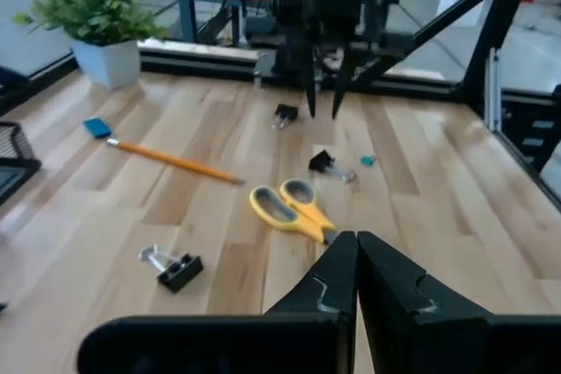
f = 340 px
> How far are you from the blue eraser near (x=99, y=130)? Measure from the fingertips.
44.7 cm from the fingertips.
